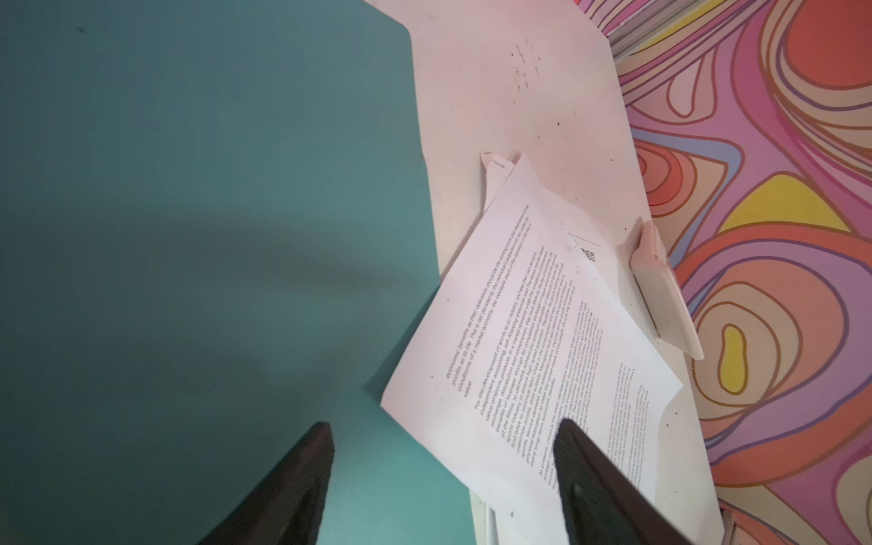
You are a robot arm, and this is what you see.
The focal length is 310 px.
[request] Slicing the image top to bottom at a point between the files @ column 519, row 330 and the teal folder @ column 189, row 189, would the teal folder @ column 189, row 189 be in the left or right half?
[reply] left
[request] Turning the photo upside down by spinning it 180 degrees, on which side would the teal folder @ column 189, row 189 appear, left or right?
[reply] right
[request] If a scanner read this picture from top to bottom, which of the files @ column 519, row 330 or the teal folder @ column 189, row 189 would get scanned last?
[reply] the files
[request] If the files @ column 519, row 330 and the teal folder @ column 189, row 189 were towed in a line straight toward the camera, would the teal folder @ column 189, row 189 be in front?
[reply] yes
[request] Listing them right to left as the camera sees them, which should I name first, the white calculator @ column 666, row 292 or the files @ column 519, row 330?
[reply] the white calculator
